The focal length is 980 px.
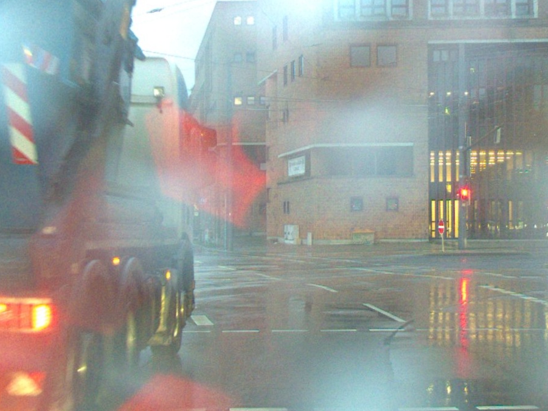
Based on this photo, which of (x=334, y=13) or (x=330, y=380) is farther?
(x=334, y=13)

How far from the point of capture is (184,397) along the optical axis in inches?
338

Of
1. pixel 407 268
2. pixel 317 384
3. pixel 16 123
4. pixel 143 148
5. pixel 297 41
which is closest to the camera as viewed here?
pixel 16 123

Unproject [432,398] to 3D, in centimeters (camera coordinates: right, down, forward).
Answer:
(136, 158, 835)

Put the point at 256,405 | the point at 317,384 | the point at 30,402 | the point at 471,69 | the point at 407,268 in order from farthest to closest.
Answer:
the point at 471,69
the point at 407,268
the point at 317,384
the point at 256,405
the point at 30,402

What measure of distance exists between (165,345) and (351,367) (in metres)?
1.98

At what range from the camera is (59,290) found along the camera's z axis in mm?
5384

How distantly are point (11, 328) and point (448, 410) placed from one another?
4.09 m

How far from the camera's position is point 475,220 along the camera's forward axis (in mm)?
65105

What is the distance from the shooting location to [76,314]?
18.3ft

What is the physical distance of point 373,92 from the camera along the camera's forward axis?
66.5 meters

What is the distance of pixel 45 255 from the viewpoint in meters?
6.22

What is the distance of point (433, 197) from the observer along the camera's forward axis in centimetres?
6636

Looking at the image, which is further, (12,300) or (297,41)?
(297,41)

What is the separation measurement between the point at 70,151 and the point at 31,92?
41 centimetres

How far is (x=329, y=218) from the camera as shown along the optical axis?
66676 mm

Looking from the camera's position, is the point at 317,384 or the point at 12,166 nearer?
the point at 12,166

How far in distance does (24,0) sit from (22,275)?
1633mm

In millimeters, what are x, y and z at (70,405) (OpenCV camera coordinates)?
(-1059, 997, 5197)

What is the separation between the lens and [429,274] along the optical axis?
27.0 metres

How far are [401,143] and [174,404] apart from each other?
59303 millimetres

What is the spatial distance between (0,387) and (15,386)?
8 centimetres

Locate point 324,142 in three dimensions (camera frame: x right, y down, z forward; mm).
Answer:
(3468, -4090, 66885)
